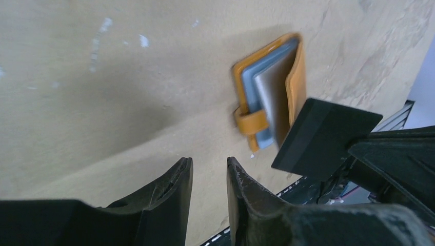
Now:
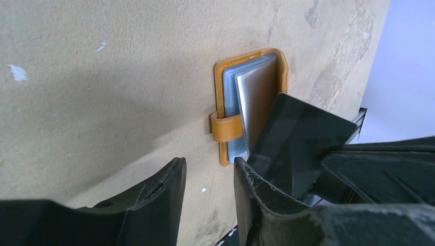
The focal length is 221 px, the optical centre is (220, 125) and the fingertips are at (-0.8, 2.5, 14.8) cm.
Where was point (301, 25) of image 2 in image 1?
[354, 9]
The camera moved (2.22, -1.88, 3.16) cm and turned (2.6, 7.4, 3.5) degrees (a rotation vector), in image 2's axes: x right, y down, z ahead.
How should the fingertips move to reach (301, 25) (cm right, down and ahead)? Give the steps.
Match in image 1: (354, 9)
Lens distortion: small
Without the rotation = (354, 9) rotated by (-2.6, -7.4, -3.5) degrees = (309, 22)
Parallax in x = 309 − 301 = 8 px, too small to triangulate
Depth ≈ 24.3 cm
Right of the camera = (x − centre x) × depth / focal length = (301 − 220) × 24.3 / 221 = 8.9 cm
Down from the camera = (y − centre y) × depth / focal length = (25 − 125) × 24.3 / 221 = -11.0 cm
Offset = (right, down, depth) − fingertips = (8.9, -11.0, 24.3) − (-0.8, 2.5, 14.8) = (9.7, -13.5, 9.5) cm
If I closed now, would that point be between the fingertips? no
